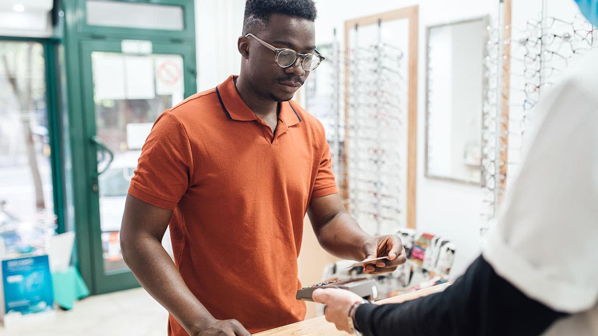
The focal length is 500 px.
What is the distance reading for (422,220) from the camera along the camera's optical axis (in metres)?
3.28

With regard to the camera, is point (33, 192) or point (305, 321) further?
point (33, 192)

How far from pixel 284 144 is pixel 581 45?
5.14 ft

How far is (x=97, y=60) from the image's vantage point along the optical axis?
13.7ft

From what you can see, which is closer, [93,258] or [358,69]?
[358,69]

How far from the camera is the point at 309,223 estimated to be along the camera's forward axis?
3336mm

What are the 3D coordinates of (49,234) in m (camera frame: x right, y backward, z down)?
(-2.14, -4.25, 0.57)

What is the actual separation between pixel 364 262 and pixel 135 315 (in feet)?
10.1

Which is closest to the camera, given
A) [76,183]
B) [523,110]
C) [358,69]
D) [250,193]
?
[250,193]

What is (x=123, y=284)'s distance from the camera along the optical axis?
175 inches

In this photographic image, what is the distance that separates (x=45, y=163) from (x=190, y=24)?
70.4 inches

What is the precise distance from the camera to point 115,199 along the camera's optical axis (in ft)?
14.6

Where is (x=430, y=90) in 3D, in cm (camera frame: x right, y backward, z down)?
(83, -311, -49)

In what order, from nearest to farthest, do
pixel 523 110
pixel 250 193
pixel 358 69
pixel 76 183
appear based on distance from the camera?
1. pixel 250 193
2. pixel 523 110
3. pixel 358 69
4. pixel 76 183

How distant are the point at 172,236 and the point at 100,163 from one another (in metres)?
3.18

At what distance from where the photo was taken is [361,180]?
11.5ft

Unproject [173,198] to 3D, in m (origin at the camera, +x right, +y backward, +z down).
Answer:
(-0.33, -1.28, 0.08)

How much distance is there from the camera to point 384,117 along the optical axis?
3.43 metres

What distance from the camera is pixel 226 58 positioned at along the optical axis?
4711mm

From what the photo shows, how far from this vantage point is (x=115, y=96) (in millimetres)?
4281

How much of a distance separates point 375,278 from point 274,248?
5.31 feet

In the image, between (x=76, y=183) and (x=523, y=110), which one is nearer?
(x=523, y=110)

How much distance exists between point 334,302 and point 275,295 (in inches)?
16.9
